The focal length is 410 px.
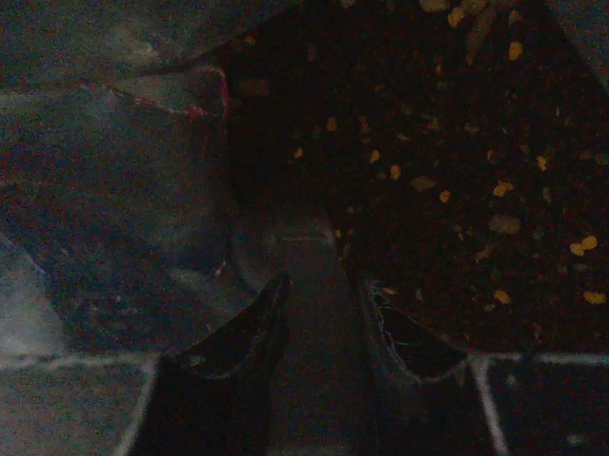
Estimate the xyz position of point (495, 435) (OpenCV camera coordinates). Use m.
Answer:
(0.018, 0.019, 0.036)

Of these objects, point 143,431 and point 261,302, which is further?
point 261,302

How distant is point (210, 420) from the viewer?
0.053 m

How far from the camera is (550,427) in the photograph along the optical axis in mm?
29

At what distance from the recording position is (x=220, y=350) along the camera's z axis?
0.258 feet

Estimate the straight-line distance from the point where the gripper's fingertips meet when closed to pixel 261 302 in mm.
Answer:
45

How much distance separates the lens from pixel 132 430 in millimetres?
37

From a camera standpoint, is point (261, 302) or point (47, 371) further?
point (261, 302)

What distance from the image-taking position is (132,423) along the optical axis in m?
0.037

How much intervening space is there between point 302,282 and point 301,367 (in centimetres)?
3.8

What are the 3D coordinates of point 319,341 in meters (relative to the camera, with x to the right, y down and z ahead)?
(0.004, 0.031, 0.111)

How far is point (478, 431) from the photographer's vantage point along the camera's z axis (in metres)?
0.042

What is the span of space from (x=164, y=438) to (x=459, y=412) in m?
0.033

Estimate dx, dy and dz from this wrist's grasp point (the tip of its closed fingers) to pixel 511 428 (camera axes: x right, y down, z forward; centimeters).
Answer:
(0.9, -0.1, -11.5)

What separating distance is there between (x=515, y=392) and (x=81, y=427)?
0.035 meters

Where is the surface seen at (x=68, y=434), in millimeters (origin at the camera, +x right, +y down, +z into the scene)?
(-17, 15, 31)

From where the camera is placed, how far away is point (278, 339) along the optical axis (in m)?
0.101

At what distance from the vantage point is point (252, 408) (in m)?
0.072

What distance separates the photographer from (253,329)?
0.091 metres

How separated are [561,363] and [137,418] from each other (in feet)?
0.122

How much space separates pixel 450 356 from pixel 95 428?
57mm
